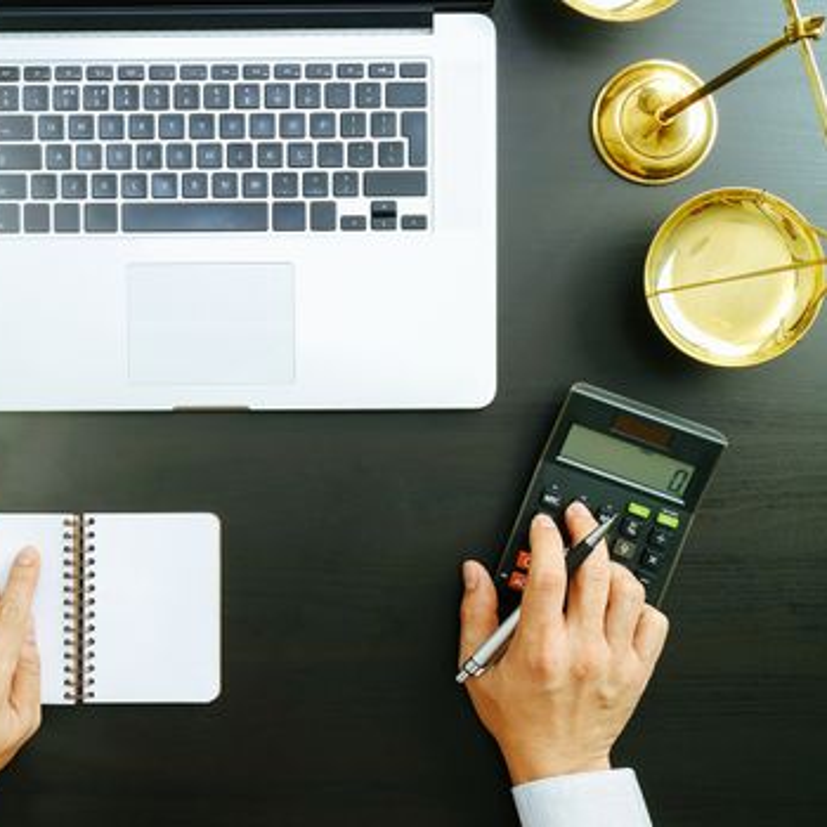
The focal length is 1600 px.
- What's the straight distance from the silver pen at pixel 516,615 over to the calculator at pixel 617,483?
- 10.4 centimetres
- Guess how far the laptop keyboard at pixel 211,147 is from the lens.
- 98.8 centimetres
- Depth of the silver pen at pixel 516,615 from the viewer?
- 99.1 centimetres
